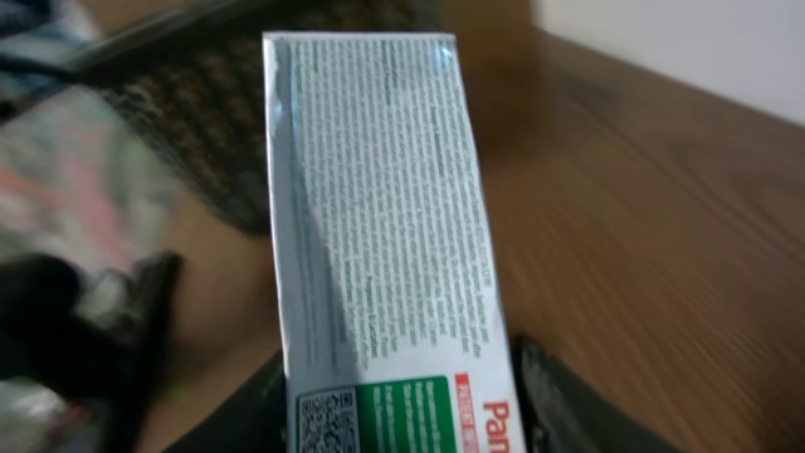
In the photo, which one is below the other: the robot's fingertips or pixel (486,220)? The robot's fingertips.
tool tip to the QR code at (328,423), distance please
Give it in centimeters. Roughly 2.3 cm.
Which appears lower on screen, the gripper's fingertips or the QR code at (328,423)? The QR code at (328,423).
